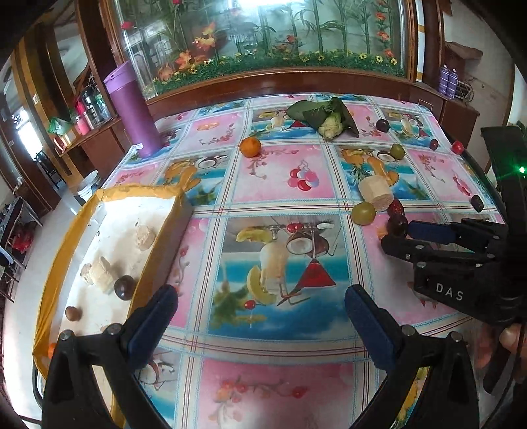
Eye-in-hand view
Would the camera flash's light be stronger by the time it reached the green round fruit near column 363, row 213 than at the orange near column 249, row 146?

yes

Which way do you tap the orange near column 249, row 146, right or left in this view, to close the gap between it and the dark purple fruit near column 383, row 125?

right

Scanning this photo from bottom to top, which of the orange near column 249, row 146 or the green round fruit near column 363, row 213 do you reach last?

the orange

Would nudging the green round fruit near column 363, row 213 leftward in the camera's view give it more room from the orange near column 249, row 146?

no

Which edge of the image, right or left, should be trimmed inward to remove the dark purple fruit near column 383, row 125 while keeping the purple flask near column 121, row 82?

right

To increase the gap between the green round fruit near column 363, row 213 and the purple flask near column 121, row 82 by moving only the green round fruit near column 363, row 213, do I sweep it right or left in the image?

right

